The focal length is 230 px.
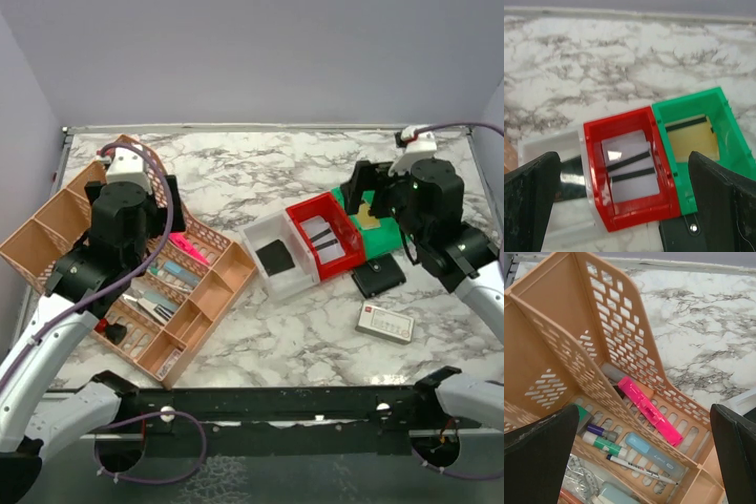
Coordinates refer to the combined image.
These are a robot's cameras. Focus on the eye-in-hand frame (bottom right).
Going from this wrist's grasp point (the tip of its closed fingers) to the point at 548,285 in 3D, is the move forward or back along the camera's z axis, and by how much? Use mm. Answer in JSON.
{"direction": "forward", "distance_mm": 106}

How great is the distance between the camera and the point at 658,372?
0.352 meters

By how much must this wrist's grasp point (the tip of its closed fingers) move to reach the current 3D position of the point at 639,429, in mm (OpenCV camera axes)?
(7, 65, 233)

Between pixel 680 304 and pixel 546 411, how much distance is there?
1.226 ft

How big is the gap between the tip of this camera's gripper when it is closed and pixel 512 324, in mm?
172

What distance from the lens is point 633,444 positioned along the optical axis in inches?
15.94

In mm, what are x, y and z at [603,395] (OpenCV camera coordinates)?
(-39, 26, 344)

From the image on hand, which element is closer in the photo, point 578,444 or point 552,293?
point 552,293

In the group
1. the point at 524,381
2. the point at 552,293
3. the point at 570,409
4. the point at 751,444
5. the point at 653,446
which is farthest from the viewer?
the point at 653,446

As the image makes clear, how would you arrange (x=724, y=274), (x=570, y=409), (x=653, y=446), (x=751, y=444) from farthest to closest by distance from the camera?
(x=724, y=274)
(x=653, y=446)
(x=570, y=409)
(x=751, y=444)

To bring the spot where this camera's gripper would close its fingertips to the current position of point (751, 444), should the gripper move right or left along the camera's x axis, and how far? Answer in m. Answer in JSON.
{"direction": "right", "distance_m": 0.038}

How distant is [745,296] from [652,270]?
243mm

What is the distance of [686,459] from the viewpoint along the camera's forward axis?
34.3 cm

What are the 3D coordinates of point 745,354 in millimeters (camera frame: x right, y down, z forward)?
(256, -52, 479)

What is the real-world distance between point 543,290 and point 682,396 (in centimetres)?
24.7

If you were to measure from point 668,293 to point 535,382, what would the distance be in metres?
0.377

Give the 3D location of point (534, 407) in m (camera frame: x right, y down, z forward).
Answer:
(-0.148, 0.046, 0.376)

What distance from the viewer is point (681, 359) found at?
0.482 meters

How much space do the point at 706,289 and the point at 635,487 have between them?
1.574ft

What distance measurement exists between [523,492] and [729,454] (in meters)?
0.092

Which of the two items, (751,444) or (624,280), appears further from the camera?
(624,280)

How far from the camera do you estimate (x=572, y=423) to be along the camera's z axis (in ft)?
0.460

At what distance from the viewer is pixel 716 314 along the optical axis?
0.522m

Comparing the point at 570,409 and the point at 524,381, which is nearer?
the point at 570,409

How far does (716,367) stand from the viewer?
18.54 inches

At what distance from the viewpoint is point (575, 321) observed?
1.085 feet

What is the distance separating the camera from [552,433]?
0.114 meters
